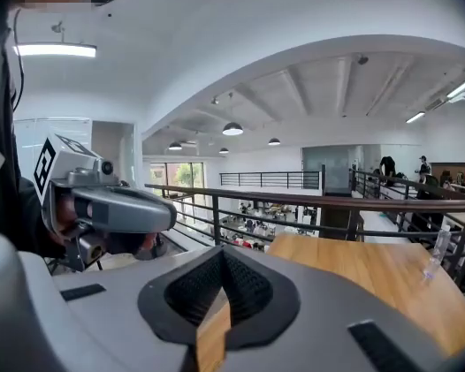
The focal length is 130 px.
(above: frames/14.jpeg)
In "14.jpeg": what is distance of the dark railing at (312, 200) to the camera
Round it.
3 feet
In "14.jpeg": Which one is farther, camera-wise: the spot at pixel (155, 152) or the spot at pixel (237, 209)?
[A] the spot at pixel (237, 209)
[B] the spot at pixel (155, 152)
A
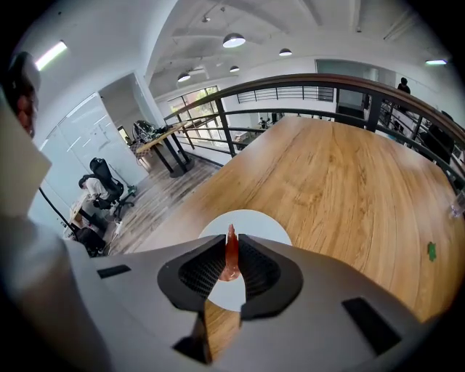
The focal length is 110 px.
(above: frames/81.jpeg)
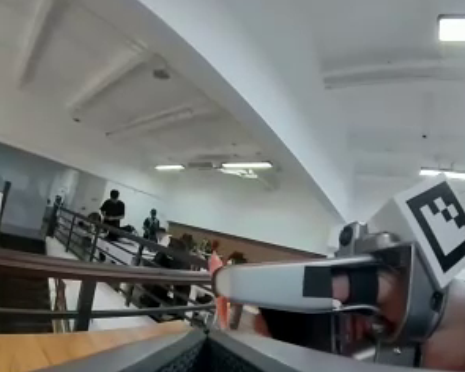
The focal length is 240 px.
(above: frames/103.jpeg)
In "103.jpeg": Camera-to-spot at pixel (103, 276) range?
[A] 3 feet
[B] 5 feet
A
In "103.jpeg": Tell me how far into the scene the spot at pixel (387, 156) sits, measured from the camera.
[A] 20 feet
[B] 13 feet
B
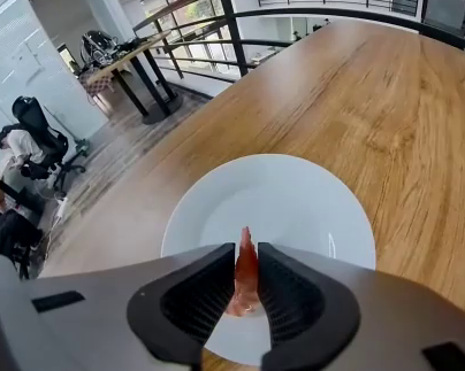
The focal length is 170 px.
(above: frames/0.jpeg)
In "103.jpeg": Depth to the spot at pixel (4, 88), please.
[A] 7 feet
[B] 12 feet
B
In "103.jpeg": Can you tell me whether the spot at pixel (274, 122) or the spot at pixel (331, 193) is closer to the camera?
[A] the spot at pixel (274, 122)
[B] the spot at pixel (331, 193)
A
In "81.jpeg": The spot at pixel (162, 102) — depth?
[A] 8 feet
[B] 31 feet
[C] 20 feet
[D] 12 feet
D
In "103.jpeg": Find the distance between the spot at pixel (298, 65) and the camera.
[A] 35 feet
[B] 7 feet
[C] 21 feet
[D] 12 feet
B
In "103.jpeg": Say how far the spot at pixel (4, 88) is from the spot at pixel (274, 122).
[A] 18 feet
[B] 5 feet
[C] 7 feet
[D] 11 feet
A
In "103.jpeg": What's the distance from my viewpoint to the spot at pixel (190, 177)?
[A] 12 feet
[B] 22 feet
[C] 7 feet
B
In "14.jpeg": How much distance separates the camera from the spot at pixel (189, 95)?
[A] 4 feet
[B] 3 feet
A
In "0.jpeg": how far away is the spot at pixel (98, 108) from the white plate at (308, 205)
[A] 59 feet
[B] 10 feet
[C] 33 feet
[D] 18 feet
B
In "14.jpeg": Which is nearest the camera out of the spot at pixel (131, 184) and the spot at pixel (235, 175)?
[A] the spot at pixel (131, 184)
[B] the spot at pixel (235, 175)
A
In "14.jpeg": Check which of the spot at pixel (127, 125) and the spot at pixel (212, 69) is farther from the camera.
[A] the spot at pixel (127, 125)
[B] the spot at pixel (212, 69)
A
